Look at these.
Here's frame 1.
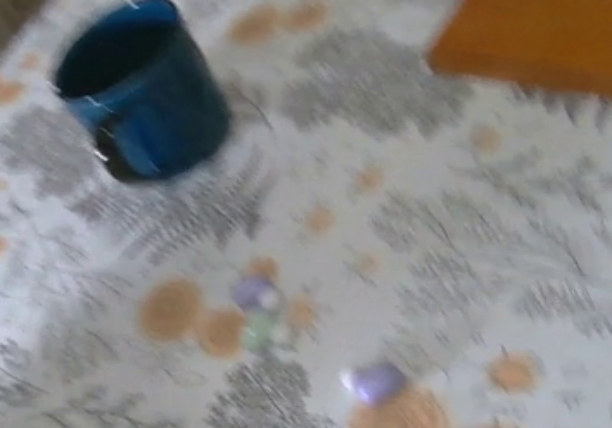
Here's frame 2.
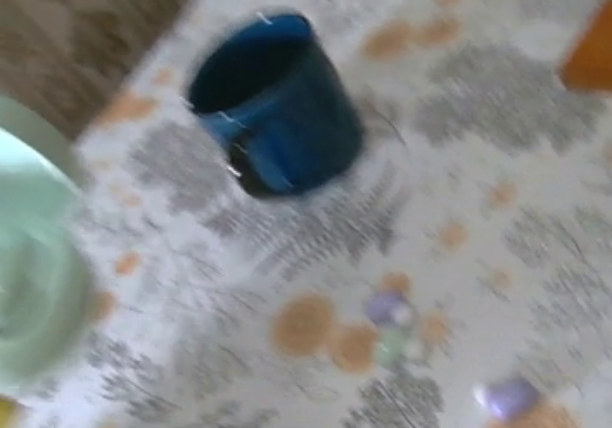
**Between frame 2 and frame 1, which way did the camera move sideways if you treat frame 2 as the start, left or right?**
Right

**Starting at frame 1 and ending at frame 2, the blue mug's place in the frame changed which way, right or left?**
Right

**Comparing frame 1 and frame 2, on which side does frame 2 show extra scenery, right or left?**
Left

